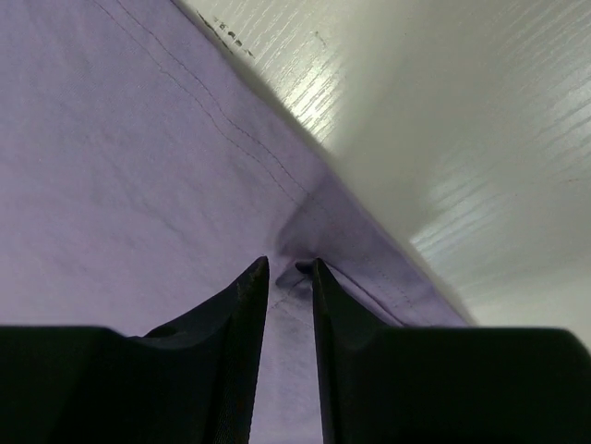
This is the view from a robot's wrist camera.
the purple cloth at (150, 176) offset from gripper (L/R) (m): 0.060 left
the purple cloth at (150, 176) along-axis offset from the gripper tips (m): 0.031
